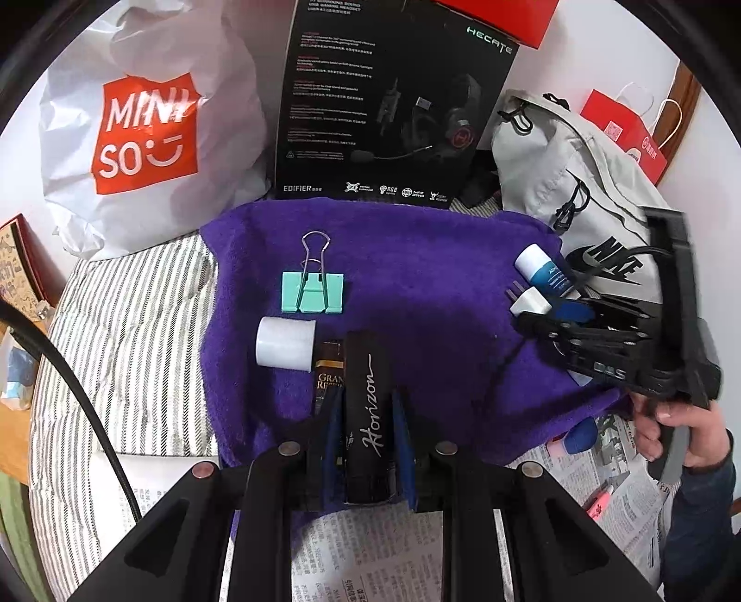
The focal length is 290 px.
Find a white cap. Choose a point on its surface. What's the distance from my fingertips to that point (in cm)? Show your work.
Where the fingertips would meet: pixel (365, 397), depth ≈ 13.1 cm
White cap: pixel (286, 343), depth ≈ 14.7 cm
Forward = object depth − fingertip depth = 14.7 − 13.1 = 1.6 cm
Right of the fingertips ≈ -4.2 cm
Down from the fingertips ≈ -2.4 cm
Straight-line distance = √(forward² + right² + down²) = √(1.6² + (-4.2)² + (-2.4)²) = 5.1 cm
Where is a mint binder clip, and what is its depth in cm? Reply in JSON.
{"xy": [312, 292], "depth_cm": 18.6}
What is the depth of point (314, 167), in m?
0.246
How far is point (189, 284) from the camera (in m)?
0.191
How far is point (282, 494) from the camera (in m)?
0.060
